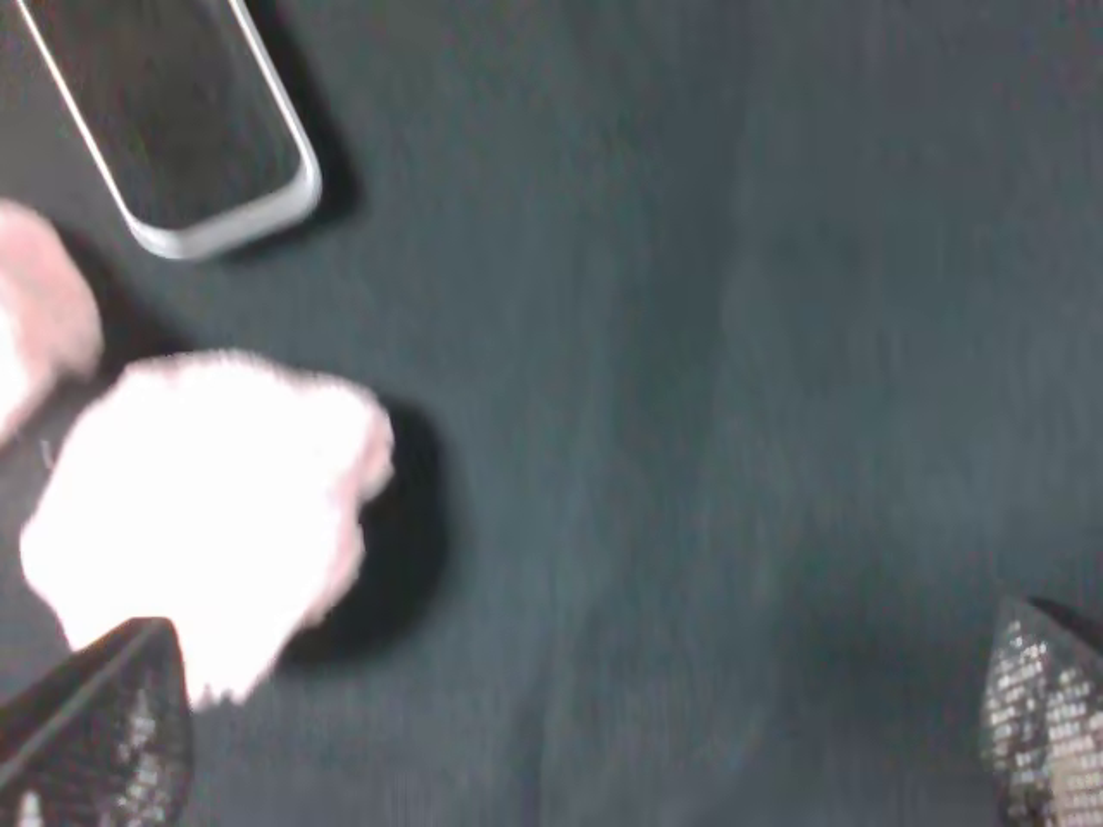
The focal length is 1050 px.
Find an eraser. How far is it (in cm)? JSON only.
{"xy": [173, 123], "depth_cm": 33.2}
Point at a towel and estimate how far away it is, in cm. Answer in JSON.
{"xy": [209, 519], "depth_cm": 28.5}
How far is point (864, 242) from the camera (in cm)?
37.5
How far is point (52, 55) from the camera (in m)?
0.33
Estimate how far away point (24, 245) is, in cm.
31.0
